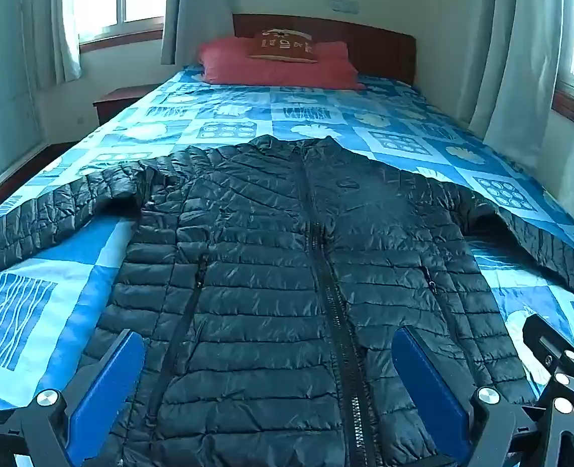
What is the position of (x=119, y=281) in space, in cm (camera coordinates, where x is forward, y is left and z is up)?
(33.2, 20.3, -5.7)

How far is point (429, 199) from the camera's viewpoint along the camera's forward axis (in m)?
0.547

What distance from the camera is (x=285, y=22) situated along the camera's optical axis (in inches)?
60.05

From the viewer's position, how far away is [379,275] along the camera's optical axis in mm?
380

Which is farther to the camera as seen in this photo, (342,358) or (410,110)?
(410,110)

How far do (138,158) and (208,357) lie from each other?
53.4 centimetres

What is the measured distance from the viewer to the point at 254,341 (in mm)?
290

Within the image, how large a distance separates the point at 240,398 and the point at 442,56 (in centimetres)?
174.4

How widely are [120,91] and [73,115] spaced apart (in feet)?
1.709

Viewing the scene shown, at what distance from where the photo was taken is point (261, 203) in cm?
48.9

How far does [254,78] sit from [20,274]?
131.9cm

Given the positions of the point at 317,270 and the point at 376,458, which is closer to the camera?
the point at 376,458

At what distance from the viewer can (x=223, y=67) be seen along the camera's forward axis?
4.454 ft

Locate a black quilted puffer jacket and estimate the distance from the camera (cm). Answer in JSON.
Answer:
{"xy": [265, 272], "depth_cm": 36.7}

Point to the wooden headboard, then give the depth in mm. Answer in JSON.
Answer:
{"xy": [376, 40], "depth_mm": 1578}

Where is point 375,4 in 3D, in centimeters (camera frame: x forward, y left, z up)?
(149.0, -58.4, 145.0)

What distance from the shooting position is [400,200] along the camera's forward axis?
1.786ft

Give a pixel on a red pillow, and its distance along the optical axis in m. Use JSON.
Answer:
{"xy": [280, 66], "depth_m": 1.360}

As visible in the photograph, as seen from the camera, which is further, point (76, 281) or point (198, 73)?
point (198, 73)

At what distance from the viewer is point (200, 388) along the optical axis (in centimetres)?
23.7
